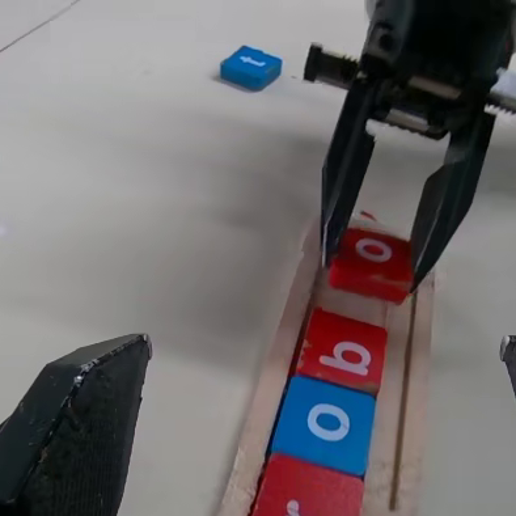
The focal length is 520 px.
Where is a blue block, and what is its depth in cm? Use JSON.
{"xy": [325, 422], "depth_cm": 16.3}
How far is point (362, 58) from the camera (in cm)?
18.0
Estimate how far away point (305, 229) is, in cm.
24.2
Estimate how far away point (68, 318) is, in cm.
19.5
